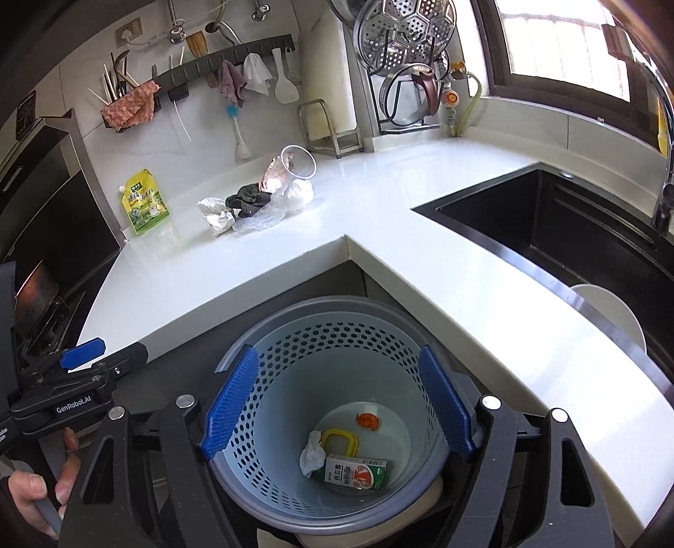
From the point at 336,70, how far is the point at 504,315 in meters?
0.60

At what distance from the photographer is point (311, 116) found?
629 millimetres

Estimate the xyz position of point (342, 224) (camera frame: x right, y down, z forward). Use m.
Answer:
(0.005, -0.082, 0.327)

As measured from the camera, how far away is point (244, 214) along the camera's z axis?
389 millimetres

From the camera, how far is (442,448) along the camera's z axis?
16.6 centimetres

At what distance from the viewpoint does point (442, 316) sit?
191 mm

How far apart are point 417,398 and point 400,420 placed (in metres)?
0.12

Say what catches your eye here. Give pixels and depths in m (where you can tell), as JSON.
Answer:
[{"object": "orange scrap", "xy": [367, 420], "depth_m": 0.427}, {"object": "white crumpled tissue", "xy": [312, 458], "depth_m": 0.353}, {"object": "white plate", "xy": [610, 312]}, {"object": "black sink", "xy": [560, 224]}, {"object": "grey perforated trash basket", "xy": [269, 333], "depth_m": 0.325}, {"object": "tipped clear cup", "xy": [299, 162]}]

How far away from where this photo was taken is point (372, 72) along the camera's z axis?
0.46 m

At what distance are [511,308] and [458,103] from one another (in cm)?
69.7

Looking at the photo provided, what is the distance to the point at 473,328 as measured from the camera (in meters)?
0.17

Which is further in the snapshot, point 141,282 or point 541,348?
point 141,282

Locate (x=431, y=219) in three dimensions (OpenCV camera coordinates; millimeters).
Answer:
(112, -82, 292)

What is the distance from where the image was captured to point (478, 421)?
66 mm

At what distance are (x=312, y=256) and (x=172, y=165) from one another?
650mm

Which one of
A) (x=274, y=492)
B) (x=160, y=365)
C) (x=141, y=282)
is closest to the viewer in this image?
(x=274, y=492)

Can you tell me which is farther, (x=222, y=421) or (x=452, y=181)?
(x=452, y=181)

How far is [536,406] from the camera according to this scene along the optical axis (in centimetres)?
11.7
